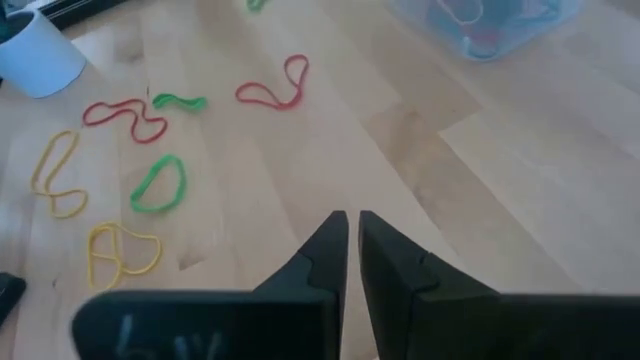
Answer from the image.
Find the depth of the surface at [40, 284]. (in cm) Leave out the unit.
28
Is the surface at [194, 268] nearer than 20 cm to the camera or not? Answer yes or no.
No.
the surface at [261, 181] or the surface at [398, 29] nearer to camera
surface at [261, 181]
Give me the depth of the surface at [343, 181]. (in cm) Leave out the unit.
26
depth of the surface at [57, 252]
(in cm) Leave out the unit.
29
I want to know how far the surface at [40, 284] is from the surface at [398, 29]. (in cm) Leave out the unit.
42
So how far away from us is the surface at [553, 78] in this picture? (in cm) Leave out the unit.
27
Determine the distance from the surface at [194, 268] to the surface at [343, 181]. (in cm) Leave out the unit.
14
